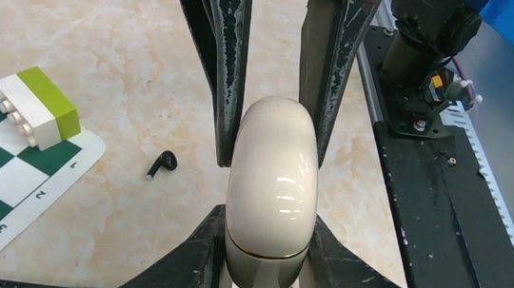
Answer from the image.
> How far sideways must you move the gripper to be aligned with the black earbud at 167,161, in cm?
left: 8.7
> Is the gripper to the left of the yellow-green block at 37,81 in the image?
nope
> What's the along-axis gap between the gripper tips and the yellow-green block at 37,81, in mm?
205
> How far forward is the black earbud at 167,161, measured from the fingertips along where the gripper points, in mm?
159
